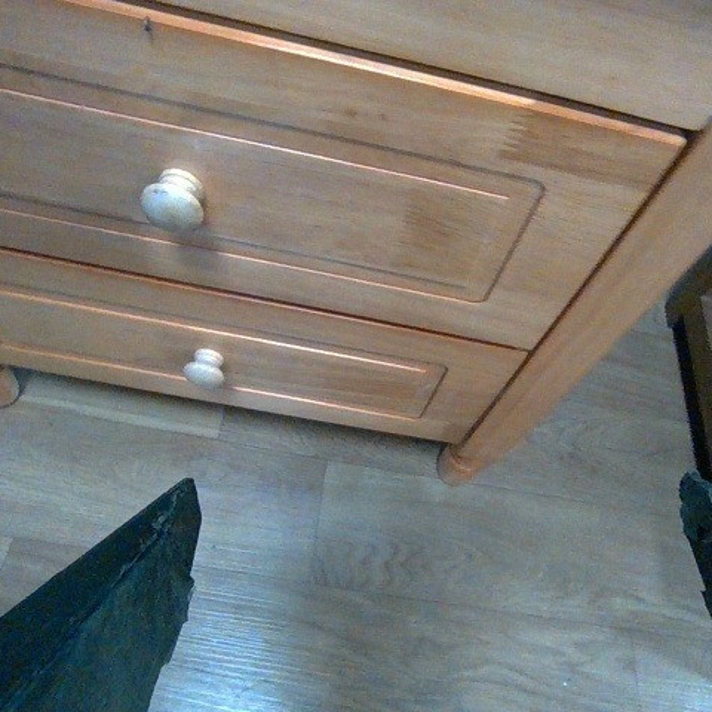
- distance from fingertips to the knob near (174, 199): 7 in
